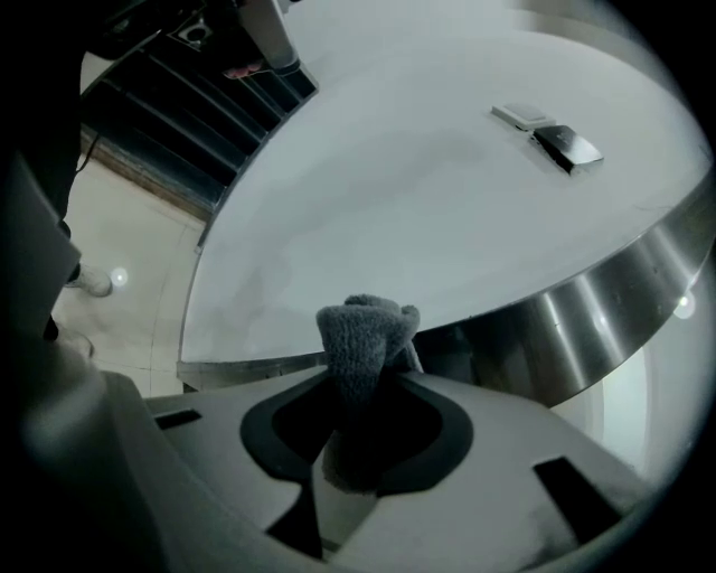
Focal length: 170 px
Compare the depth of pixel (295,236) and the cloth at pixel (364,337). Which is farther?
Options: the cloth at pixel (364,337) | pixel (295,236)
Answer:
pixel (295,236)
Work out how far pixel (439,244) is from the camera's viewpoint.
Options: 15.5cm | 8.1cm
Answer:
15.5cm
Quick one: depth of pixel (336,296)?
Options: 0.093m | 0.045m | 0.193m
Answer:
0.193m
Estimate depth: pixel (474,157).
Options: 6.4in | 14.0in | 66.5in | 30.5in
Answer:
6.4in
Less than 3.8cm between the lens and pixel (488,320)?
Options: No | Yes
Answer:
No
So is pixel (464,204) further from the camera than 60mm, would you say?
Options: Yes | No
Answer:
Yes
